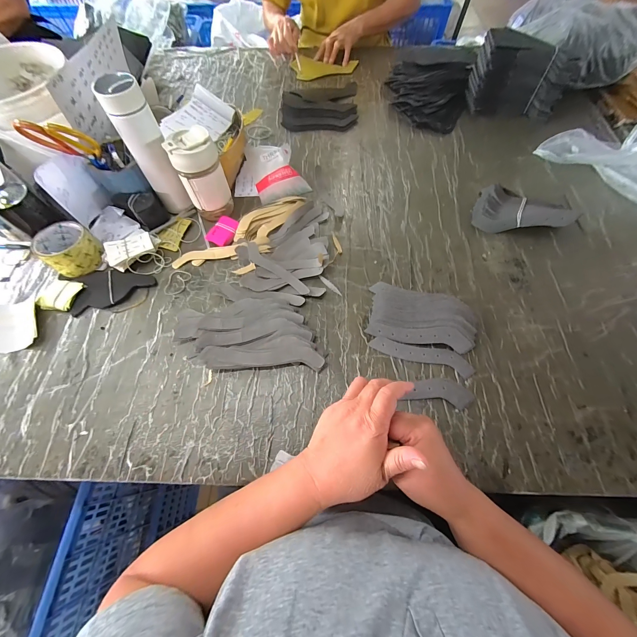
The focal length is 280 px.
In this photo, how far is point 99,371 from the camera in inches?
17.92

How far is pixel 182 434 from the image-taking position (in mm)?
412

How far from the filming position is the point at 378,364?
0.455 meters

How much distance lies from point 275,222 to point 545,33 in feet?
2.940

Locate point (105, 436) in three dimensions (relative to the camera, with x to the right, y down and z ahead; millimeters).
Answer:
(-314, 174, 410)

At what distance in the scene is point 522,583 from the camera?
0.823 feet

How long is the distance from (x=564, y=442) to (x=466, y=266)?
1.050 feet

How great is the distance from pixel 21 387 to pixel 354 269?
58.8 centimetres

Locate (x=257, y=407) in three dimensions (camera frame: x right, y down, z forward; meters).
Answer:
(-0.094, 0.137, 0.428)

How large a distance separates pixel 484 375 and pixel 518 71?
0.769m

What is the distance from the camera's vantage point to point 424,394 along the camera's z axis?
1.402 feet

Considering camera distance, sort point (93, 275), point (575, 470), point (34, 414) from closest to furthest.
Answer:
point (575, 470) → point (34, 414) → point (93, 275)

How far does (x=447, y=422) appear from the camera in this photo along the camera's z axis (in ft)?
1.353

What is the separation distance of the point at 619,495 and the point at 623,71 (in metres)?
1.083

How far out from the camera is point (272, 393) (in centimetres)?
43.7

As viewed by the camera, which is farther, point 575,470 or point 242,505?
point 575,470

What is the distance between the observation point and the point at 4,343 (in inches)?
18.66

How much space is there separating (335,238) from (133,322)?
411mm

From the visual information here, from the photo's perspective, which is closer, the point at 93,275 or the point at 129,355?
the point at 129,355

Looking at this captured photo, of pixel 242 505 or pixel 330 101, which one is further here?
pixel 330 101

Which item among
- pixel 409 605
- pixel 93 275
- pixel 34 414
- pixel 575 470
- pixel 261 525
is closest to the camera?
pixel 409 605

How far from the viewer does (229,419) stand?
42.0 centimetres

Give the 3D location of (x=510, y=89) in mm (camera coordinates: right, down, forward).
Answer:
(489, -584, 709)
